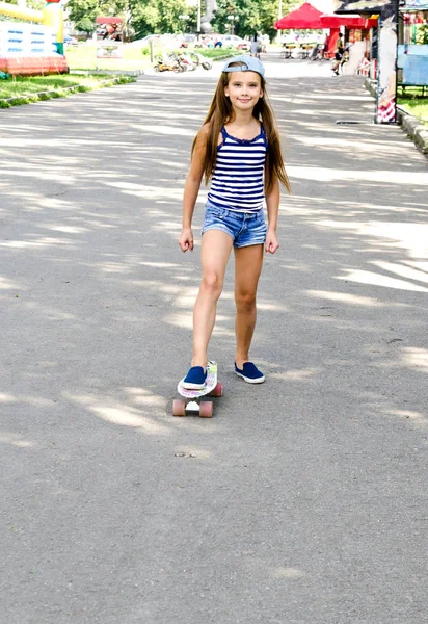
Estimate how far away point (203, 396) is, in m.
5.113
